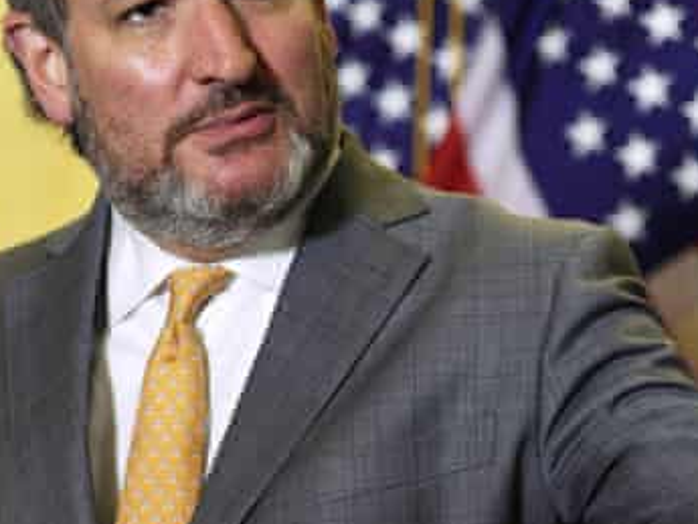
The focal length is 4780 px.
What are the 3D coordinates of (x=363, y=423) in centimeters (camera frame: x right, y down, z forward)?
(1, 13, 376)

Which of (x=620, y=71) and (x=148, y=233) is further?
(x=620, y=71)

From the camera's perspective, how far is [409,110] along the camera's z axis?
781 cm

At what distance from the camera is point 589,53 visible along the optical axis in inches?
273

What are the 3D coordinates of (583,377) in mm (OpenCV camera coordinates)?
(183, 90, 3728)

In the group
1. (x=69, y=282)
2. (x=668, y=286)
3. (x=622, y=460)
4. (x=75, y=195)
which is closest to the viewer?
(x=622, y=460)

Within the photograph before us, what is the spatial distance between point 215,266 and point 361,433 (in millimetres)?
340

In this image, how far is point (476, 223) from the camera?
4.02 m

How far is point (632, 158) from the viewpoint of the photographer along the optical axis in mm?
6856

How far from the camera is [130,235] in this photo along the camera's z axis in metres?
4.18

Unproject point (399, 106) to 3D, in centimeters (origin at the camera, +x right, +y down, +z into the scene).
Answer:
(8, -25, 782)

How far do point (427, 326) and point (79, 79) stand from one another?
0.42m

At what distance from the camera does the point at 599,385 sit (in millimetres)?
3706

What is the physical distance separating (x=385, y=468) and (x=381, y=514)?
46 millimetres

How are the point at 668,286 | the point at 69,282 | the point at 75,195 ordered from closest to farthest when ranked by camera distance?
the point at 69,282 → the point at 668,286 → the point at 75,195

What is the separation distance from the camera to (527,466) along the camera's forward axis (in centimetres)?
375

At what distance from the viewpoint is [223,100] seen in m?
3.88

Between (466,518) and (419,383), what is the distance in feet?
0.44

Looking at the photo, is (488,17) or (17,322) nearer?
(17,322)

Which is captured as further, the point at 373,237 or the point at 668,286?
the point at 668,286

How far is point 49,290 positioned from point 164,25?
333 mm

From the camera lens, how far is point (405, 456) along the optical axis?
148 inches

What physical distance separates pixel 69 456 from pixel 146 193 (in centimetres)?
25
